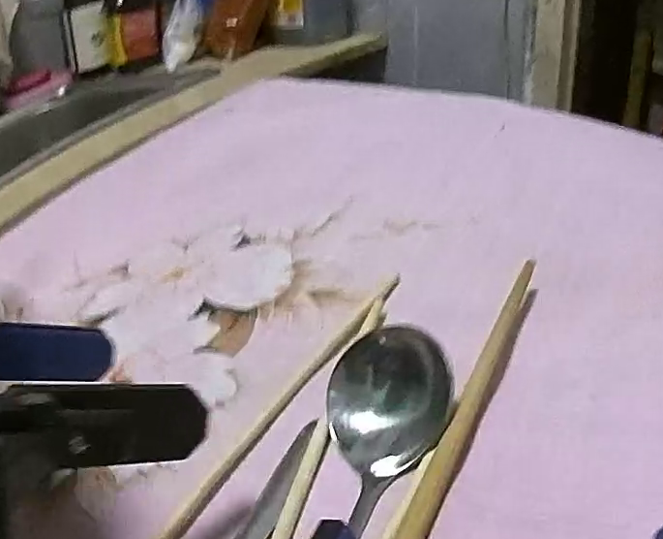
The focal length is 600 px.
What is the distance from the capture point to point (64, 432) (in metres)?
0.117

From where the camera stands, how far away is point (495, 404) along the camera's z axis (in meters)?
0.183

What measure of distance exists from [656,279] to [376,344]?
0.448 feet

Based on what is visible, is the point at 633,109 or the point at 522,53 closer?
the point at 522,53

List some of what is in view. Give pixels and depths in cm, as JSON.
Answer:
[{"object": "spoon", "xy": [393, 398], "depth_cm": 17.0}, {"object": "closer-set chopsticks", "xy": [464, 409], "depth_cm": 17.3}]

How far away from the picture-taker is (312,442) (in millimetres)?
183

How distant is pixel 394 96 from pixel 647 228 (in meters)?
0.265

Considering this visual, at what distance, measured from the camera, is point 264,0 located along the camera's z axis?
0.750 meters

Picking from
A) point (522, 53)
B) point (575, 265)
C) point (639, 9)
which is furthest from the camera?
point (639, 9)

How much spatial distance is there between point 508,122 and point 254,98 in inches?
9.35

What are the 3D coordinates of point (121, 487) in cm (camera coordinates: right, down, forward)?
(-7.3, 6.6, 18.0)

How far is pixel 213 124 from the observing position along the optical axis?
19.07 inches

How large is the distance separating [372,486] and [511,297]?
97mm

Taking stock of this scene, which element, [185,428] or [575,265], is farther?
[575,265]

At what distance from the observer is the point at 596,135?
0.385m

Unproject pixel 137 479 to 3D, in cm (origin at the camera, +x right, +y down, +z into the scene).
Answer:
(-6.7, 6.4, 18.2)

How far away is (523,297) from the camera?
0.225 metres

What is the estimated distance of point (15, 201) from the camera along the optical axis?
1.431 ft
